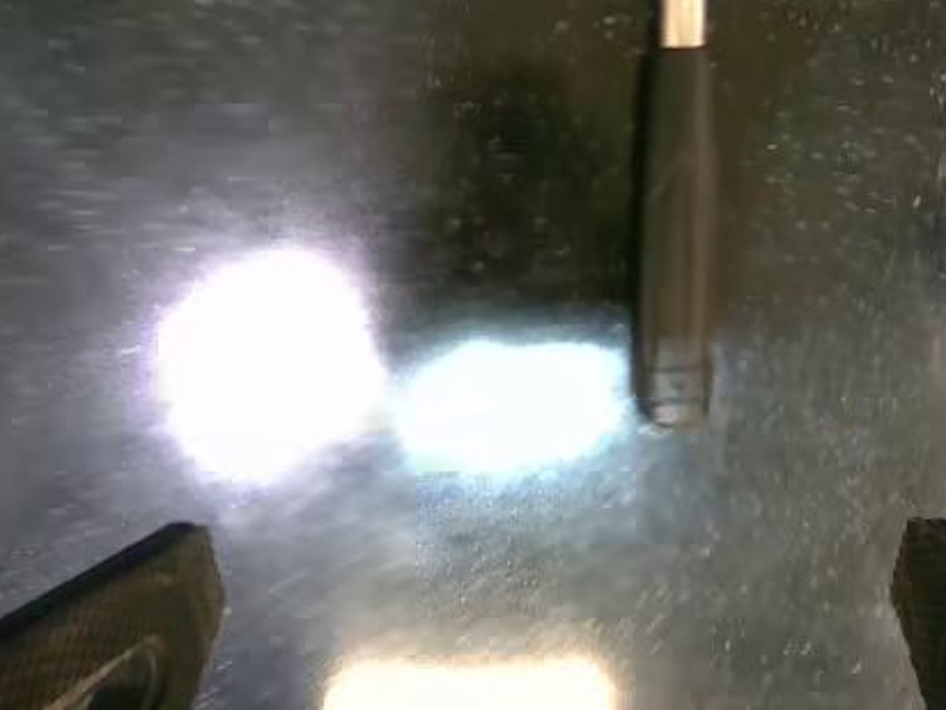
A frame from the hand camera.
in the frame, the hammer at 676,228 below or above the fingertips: Above
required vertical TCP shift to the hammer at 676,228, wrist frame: 1.3 centimetres up
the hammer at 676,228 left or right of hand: Right
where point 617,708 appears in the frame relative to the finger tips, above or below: Below
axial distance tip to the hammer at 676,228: 7.5 centimetres
